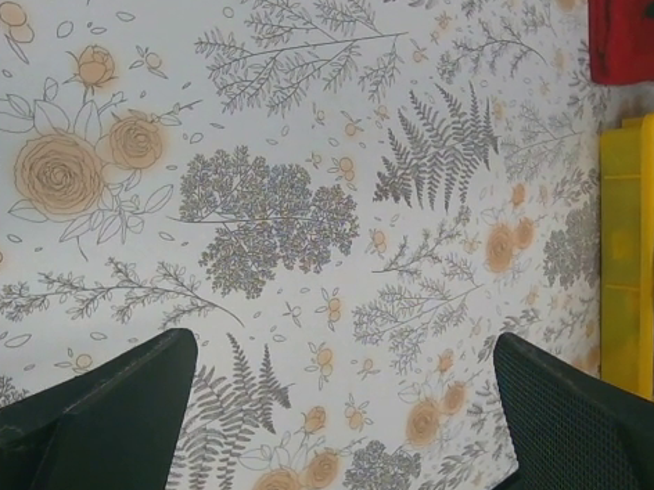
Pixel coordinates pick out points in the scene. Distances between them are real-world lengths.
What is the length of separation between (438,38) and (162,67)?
0.742 feet

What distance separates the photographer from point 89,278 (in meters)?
0.275

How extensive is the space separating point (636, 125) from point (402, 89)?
32.8cm

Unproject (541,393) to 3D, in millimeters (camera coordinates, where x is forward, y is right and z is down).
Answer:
(109, 44, 31)

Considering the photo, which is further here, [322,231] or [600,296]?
[600,296]

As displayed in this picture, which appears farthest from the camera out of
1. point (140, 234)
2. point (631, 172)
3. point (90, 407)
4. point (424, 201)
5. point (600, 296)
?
point (600, 296)

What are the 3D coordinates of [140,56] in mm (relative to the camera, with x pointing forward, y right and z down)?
(286, -95, -96)

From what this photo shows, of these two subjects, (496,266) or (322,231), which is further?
(496,266)

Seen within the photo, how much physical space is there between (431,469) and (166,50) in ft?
1.236

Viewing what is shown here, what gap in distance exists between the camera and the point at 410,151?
41.2cm

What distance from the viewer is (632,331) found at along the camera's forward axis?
0.591 metres

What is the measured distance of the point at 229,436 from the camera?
12.94 inches

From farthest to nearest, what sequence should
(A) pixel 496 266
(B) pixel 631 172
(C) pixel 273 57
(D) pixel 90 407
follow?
(B) pixel 631 172, (A) pixel 496 266, (C) pixel 273 57, (D) pixel 90 407

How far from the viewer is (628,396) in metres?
0.094

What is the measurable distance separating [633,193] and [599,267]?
9.7 centimetres

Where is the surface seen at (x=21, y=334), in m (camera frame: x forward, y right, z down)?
(0.257, -0.144, 0.042)

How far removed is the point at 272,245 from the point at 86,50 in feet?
0.471

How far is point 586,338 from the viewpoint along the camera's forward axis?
0.611m

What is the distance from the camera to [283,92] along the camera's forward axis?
340 mm

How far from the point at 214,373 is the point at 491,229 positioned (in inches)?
11.09

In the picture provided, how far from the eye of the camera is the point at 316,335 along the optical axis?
0.366 meters

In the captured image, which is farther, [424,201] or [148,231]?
[424,201]

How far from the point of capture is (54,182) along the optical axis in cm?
26.3
